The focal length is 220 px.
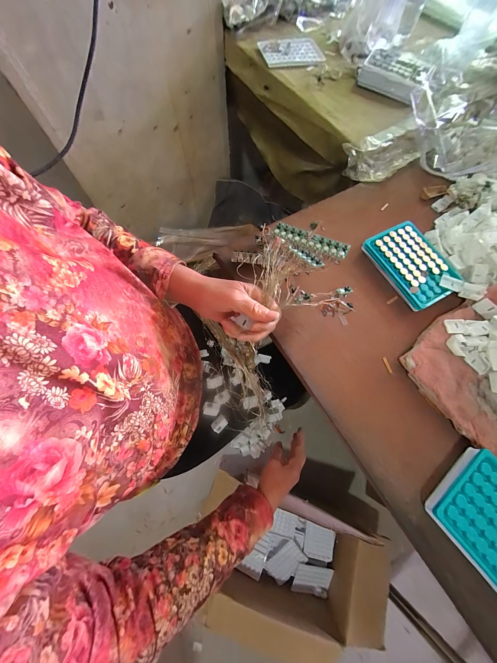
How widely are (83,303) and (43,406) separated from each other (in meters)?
0.086

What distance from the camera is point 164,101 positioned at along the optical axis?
21.50 inches

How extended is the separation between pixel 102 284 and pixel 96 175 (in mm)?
622

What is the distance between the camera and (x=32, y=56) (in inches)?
15.97

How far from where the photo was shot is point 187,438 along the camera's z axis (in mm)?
365

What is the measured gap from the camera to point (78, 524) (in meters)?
0.170

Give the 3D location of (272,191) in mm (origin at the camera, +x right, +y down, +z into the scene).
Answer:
(114, -678, 1083)

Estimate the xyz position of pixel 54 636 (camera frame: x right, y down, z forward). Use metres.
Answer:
(-0.132, 0.208, 0.153)

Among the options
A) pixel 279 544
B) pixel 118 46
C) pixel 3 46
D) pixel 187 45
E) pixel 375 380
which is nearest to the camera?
pixel 375 380

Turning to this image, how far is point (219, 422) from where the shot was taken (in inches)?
15.41

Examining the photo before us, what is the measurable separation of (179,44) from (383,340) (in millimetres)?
756

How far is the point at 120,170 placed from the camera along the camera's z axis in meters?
0.632

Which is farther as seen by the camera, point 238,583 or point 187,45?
point 238,583

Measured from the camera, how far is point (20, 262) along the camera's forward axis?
0.154m

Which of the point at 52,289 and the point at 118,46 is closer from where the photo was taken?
the point at 52,289

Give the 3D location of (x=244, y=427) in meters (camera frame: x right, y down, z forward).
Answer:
(-0.007, 0.201, 0.465)

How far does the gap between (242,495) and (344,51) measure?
3.055 ft

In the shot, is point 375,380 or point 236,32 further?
point 236,32

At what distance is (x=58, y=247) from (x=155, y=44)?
0.603m

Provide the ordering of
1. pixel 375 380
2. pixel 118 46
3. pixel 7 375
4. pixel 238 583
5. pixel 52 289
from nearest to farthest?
pixel 7 375 < pixel 52 289 < pixel 375 380 < pixel 118 46 < pixel 238 583

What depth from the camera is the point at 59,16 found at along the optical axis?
386 mm

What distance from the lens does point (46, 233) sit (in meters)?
0.202

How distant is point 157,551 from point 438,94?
81.6 cm
